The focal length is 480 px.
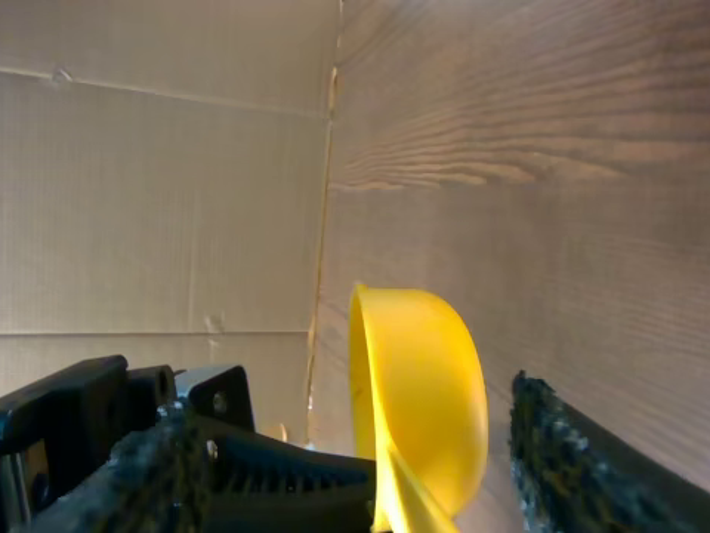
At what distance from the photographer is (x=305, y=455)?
145 mm

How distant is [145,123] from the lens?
0.715m

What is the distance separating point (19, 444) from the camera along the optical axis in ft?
0.332

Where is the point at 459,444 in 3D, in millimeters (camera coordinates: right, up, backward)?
(24, -41, -112)

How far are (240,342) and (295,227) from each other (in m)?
0.218

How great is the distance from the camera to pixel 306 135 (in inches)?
31.74

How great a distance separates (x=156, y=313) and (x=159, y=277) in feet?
0.190

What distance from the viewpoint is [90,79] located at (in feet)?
2.237

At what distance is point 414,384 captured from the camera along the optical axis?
11.4 cm

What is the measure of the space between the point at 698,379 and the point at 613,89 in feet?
0.589

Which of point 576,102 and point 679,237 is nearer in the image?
point 679,237

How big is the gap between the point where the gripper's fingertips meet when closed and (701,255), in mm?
246

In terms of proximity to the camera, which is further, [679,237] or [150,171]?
[150,171]

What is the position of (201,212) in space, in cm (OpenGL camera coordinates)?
(-24.6, 8.7, -76.2)

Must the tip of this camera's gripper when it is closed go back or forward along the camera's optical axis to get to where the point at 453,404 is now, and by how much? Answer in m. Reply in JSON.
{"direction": "forward", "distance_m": 0.020}

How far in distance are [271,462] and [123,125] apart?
2.302ft

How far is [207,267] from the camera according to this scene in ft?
2.553

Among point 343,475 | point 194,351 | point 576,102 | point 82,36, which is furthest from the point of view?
point 194,351

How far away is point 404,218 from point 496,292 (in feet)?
0.613

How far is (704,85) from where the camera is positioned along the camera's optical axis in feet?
0.837

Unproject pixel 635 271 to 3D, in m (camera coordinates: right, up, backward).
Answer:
(0.166, -0.003, -0.288)

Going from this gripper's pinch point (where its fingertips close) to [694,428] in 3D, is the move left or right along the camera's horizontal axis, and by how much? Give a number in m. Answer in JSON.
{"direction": "right", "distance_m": 0.180}

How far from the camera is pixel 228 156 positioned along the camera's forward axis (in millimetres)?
765

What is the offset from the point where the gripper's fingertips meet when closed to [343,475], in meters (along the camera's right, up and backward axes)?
(0.000, -0.026, -0.044)

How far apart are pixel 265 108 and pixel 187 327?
0.381 m

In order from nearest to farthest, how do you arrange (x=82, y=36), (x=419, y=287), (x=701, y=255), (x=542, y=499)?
(x=542, y=499) → (x=701, y=255) → (x=419, y=287) → (x=82, y=36)

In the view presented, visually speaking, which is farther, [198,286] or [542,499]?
[198,286]
